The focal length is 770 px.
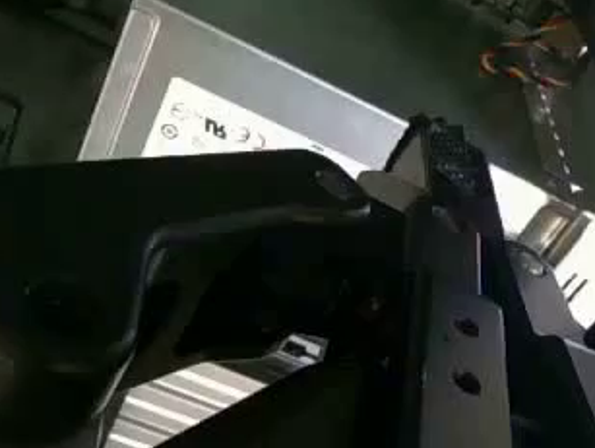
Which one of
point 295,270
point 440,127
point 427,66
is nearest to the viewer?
point 295,270

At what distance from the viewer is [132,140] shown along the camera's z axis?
0.23 m

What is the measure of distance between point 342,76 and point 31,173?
143 millimetres

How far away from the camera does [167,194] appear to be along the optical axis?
0.10 m

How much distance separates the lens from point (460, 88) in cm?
25.6

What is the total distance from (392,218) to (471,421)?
0.05 metres

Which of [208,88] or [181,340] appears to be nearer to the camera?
[181,340]

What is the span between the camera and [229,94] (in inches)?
8.63

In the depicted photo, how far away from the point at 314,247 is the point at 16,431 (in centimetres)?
4.6

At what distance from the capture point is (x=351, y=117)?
218 mm

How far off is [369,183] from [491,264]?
1.00 inches

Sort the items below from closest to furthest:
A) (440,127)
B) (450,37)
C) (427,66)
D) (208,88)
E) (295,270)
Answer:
(295,270), (440,127), (208,88), (427,66), (450,37)

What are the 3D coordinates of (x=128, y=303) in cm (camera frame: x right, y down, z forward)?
(-1.6, 0.8, 7.8)

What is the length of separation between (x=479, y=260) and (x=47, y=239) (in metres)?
0.06

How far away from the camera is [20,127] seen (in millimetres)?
253

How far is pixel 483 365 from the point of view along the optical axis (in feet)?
0.28

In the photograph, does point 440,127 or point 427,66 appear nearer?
point 440,127

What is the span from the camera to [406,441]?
0.07m

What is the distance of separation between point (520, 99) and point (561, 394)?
0.20 meters

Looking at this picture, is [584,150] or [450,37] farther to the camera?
[450,37]

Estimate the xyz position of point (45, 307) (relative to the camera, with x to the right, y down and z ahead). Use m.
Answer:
(-0.023, 0.008, 0.074)

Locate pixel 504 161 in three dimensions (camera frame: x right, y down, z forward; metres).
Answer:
(0.062, -0.019, 0.224)

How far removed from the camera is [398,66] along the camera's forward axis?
247mm
